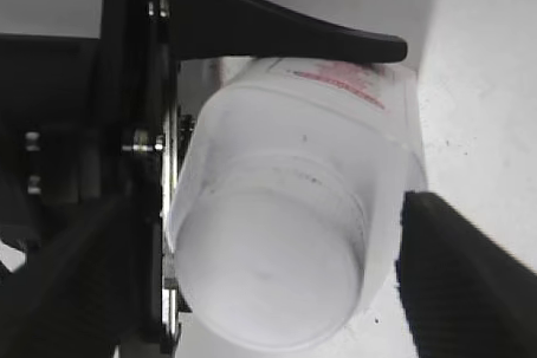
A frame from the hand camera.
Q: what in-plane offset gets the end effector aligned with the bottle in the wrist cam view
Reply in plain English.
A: Lining up the fingers on the bottle means moving them 0.3 inches to the right and 0.6 inches up.
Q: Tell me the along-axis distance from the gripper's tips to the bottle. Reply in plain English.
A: The remaining forward travel before the fingers are even with the bottle is 0.3 inches.
